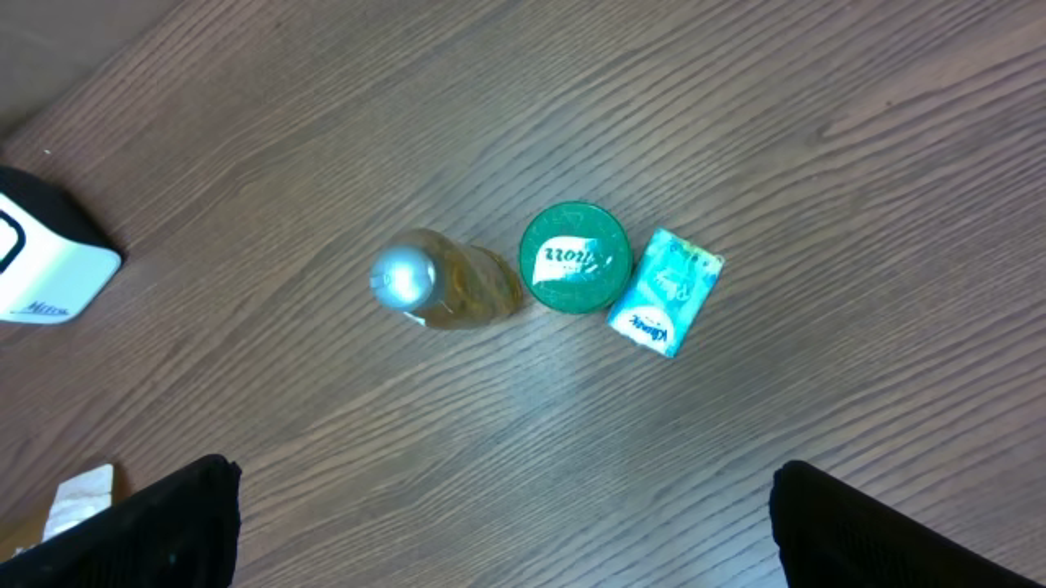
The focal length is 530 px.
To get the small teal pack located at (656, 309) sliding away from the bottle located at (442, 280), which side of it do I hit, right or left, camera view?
Left
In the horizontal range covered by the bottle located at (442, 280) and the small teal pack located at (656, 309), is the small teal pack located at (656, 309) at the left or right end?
Right
